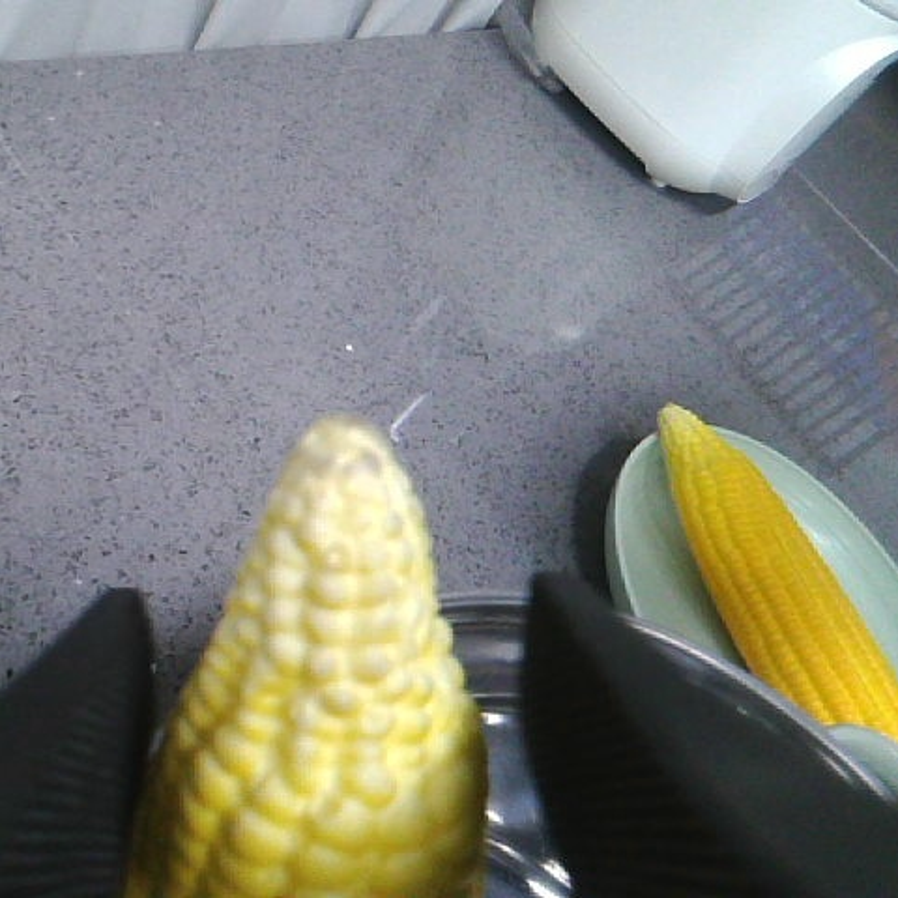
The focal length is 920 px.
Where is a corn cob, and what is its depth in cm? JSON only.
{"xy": [799, 635], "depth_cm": 36.4}
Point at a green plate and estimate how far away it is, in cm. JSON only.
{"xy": [659, 588], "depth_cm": 38.7}
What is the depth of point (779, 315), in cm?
63.0
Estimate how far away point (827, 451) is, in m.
0.557
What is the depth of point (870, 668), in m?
0.356
